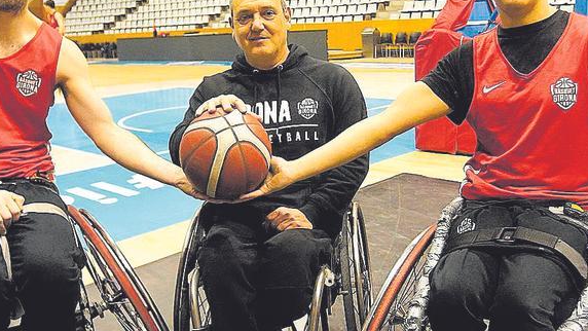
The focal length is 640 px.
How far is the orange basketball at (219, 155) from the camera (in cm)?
189.7
